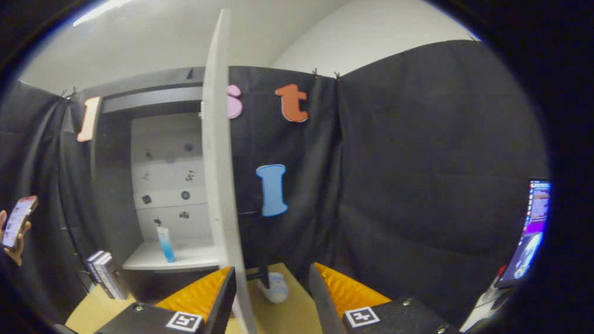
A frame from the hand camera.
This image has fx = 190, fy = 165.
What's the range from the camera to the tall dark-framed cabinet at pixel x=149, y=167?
63 cm
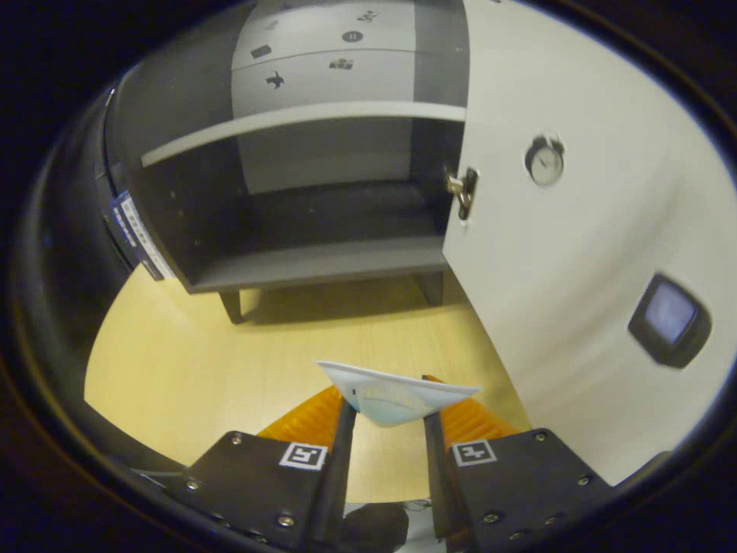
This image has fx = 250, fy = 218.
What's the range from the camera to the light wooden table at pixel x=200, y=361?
31 cm
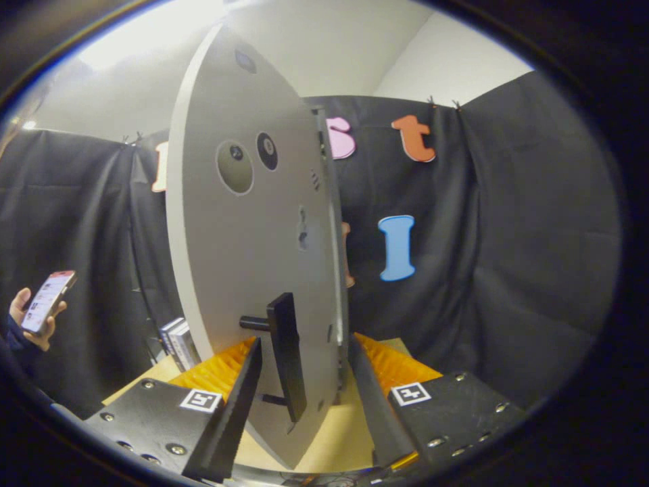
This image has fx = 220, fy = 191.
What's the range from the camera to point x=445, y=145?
79 cm
